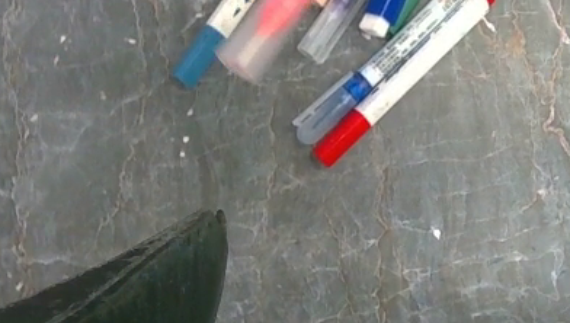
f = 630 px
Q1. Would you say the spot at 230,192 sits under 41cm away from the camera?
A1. Yes.

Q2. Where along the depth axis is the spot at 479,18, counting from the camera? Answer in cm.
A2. 30.9cm.

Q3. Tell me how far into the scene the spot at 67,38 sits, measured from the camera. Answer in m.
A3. 0.333m.

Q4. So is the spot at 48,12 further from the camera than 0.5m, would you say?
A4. No.

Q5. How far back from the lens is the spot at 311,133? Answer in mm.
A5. 311mm.

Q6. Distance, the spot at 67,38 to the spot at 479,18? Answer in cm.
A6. 20.4cm.

